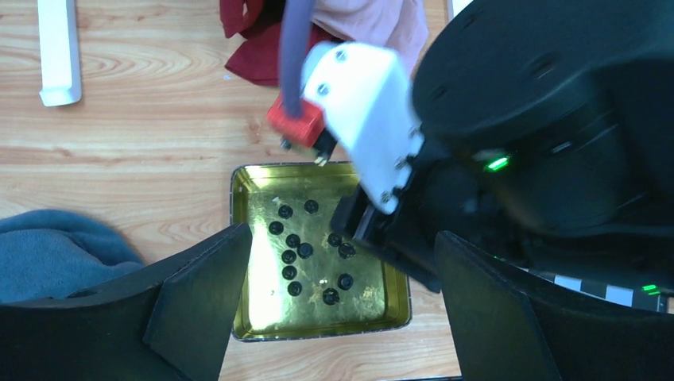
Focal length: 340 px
Before grasping the tray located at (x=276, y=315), should you move the gripper right?
a) No
b) Yes
a
Ignoring left-right and up-down, how far ahead of the fingers along the gripper's axis is the tray?
a) 5.0 centimeters
b) 8.8 centimeters
a
